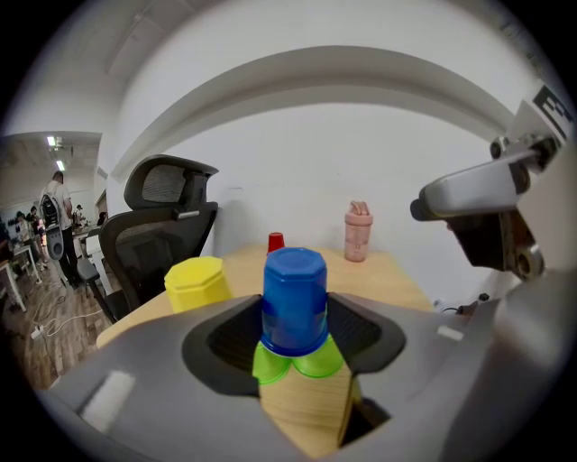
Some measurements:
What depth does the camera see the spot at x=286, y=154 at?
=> 0.510 metres
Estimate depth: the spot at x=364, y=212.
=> 0.345 metres
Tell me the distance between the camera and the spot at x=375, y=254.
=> 0.442 metres
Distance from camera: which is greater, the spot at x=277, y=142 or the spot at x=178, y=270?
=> the spot at x=277, y=142
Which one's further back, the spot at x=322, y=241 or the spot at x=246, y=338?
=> the spot at x=322, y=241
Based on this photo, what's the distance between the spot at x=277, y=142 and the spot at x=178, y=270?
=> 0.578 metres
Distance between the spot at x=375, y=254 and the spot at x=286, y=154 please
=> 0.516 metres
